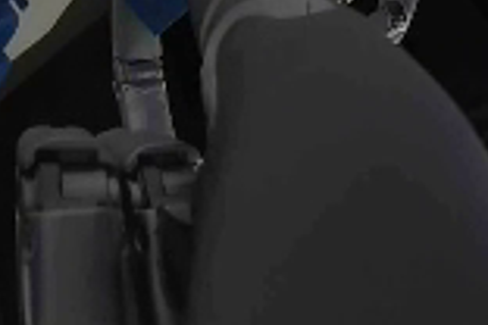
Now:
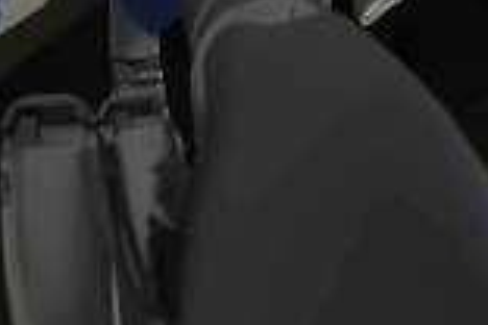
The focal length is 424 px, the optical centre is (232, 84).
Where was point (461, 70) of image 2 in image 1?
[457, 79]
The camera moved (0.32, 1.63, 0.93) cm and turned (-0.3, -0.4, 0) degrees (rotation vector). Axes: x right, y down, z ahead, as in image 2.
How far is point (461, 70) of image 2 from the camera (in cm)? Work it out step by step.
Same point in image 1: (457, 79)
Lens distortion: too large to triangulate
Depth by eye ≈ 115.7 cm
